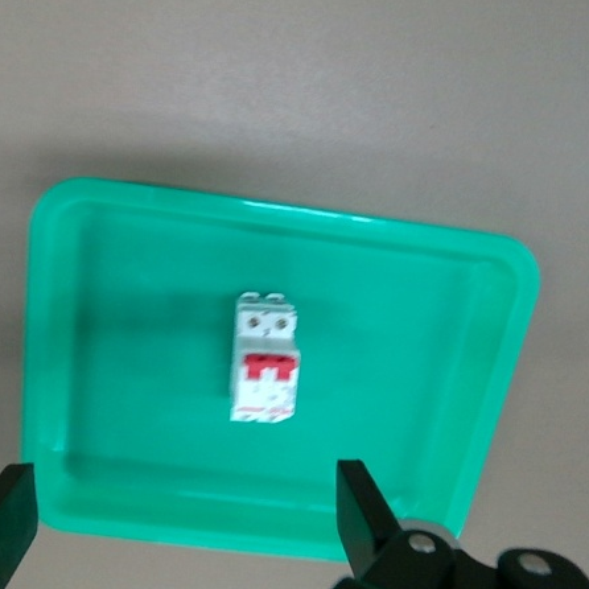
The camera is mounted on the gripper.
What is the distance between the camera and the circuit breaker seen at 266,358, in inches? 11.9 inches, roughly.
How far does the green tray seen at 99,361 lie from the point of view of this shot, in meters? The green tray seen at 99,361 sits about 0.376 meters away.
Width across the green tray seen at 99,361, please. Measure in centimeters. Somewhere near 33.5 centimeters.
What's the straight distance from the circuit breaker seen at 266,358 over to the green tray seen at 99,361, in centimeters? Around 13.8 centimeters, point to point.
